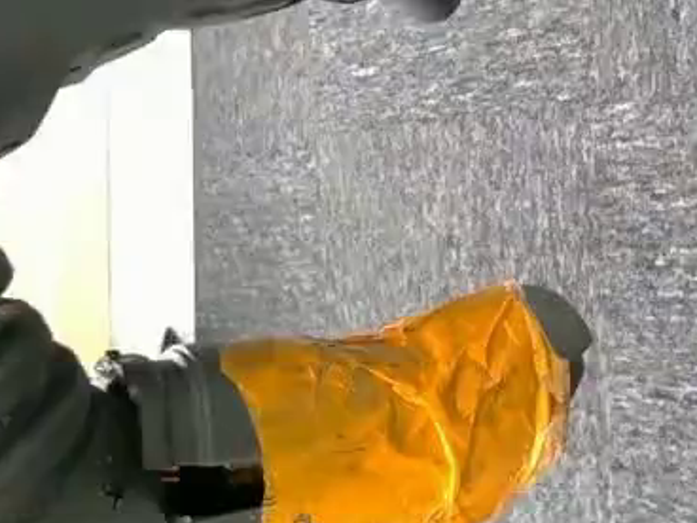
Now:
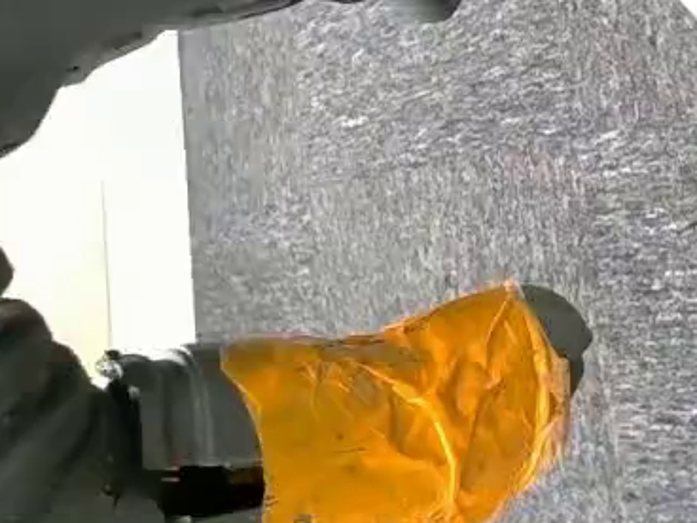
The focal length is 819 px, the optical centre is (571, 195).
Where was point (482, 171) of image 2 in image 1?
[491, 132]
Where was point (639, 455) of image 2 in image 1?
[630, 427]
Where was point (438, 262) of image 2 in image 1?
[441, 220]
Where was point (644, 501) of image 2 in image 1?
[632, 472]
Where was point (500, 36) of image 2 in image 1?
out of view
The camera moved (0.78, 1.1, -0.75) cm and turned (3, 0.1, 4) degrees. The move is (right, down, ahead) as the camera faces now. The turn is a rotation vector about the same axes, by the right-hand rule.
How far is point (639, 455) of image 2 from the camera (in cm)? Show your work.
Same point in image 1: (630, 427)
Lens distortion: small
With the camera's turn undone = (630, 427) rotated by (-3, -0.1, -4) degrees = (647, 469)
Parallax in y = 469 - 455 = 14 px
Pixels from centre = 469 - 195 = 274 px
Depth = (focal length × move down - pixels from centre × move ahead) / parallax = (819 × 1.1 - 274 × (-0.75)) / 14 = (900.9 - (-205.5)) / 14 = 1106.4 / 14 = 79.0 cm
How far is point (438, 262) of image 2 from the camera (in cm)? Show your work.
Same point in image 1: (441, 220)
Lens distortion: small
With the camera's turn undone = (441, 220) rotated by (-3, -0.1, -4) degrees = (443, 272)
Parallax in y = 272 - 262 = 10 px
Pixels from centre = 272 - 195 = 77 px
Depth = (focal length × move down - pixels from centre × move ahead) / parallax = (819 × 1.1 - 77 × (-0.75)) / 10 = (900.9 - (-57.75)) / 10 = 958.65 / 10 = 95.9 cm
